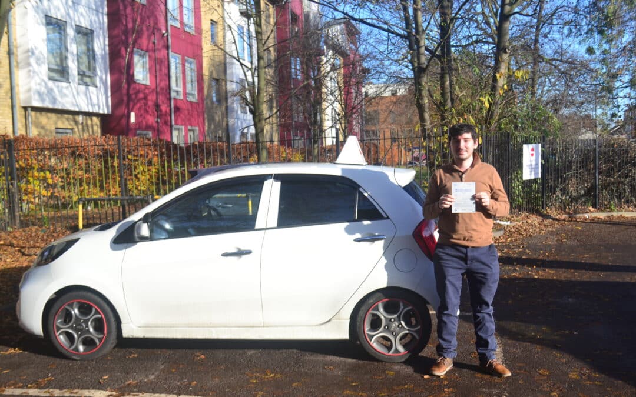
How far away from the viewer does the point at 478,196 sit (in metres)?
4.55

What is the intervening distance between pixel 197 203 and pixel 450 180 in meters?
2.17

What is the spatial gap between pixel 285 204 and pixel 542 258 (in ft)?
19.8

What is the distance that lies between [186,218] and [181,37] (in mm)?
23012

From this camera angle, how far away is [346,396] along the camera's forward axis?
4406 millimetres

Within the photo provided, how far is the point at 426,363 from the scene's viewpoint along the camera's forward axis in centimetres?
512

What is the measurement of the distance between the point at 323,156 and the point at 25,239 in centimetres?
924

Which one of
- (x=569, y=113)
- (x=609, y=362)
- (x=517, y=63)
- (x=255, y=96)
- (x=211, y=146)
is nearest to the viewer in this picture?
(x=609, y=362)

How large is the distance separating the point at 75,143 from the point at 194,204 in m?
11.1

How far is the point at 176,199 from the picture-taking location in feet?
17.6

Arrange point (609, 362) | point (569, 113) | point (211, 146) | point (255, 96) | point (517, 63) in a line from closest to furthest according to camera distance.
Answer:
point (609, 362) < point (211, 146) < point (255, 96) < point (517, 63) < point (569, 113)

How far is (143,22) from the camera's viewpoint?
76.7 ft

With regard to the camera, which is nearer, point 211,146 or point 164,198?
point 164,198

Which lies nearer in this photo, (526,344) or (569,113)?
(526,344)

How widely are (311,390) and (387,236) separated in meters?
1.37

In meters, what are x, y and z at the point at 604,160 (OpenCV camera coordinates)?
(7.53, -0.99, 16.14)

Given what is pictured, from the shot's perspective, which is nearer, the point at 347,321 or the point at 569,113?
the point at 347,321

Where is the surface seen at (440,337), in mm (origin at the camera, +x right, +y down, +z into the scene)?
(959, 1091, 4820)

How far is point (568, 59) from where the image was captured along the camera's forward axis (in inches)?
831

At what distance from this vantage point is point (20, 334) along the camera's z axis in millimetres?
6395

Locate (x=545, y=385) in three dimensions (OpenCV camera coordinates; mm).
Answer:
(1669, 1373, 4504)

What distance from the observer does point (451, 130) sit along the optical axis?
4.82 m

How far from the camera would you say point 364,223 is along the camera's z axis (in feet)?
16.9
